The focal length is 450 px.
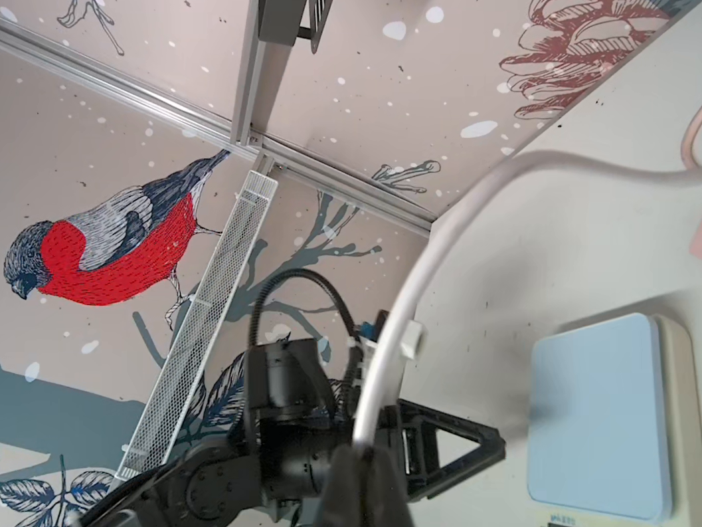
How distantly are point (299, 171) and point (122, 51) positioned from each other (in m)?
0.36

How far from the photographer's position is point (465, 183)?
824 mm

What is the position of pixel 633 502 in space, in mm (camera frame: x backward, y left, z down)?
(-298, -180, 140)

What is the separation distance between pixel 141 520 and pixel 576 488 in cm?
31.5

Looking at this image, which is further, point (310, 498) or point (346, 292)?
point (346, 292)

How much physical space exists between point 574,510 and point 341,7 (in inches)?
22.82

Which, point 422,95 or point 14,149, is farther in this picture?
point 14,149

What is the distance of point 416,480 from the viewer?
1.135 feet

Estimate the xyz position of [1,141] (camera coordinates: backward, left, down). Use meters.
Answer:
(-0.730, 0.577, -0.190)

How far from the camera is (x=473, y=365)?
1.914 feet

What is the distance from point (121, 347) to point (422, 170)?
58.2 centimetres

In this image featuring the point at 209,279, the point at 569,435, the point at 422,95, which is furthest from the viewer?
the point at 209,279

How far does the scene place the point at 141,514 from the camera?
0.34 metres

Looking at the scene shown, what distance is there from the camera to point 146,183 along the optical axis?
2.598 ft

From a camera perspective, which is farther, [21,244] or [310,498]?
[21,244]

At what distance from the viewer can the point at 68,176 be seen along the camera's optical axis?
2.469 ft

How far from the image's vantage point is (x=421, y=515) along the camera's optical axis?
1.939 ft

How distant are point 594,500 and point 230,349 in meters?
0.58

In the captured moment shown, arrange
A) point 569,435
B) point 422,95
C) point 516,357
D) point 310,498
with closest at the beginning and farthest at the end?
point 569,435 → point 310,498 → point 516,357 → point 422,95

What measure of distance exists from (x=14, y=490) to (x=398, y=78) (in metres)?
0.76

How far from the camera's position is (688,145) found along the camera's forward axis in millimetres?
364

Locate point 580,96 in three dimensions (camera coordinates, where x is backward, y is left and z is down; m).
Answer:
(-0.574, -0.308, -0.210)

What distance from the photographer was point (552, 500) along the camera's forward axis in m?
0.36
